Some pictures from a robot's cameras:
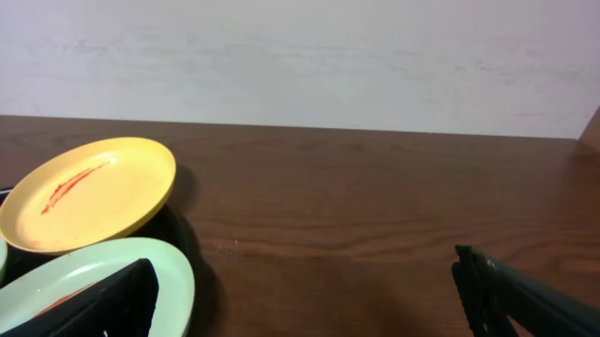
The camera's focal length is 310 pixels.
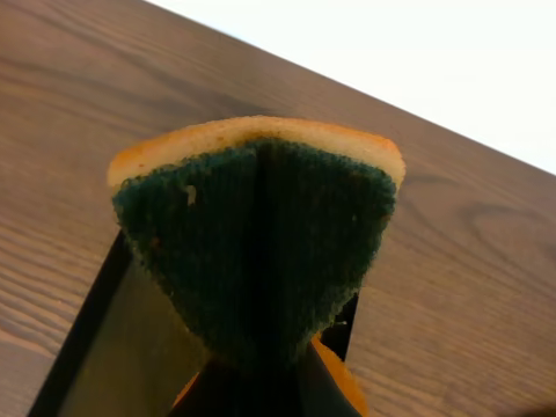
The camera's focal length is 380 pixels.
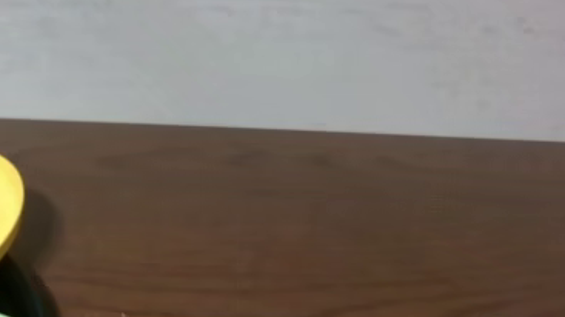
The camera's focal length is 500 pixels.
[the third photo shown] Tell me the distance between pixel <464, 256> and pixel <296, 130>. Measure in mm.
256 mm
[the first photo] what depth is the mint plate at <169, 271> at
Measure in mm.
262 mm
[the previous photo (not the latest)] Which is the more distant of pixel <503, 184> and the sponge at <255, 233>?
Pixel <503, 184>
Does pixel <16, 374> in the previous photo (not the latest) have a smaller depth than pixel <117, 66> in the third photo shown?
Yes
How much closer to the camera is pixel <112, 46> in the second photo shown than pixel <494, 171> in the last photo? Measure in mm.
179 mm
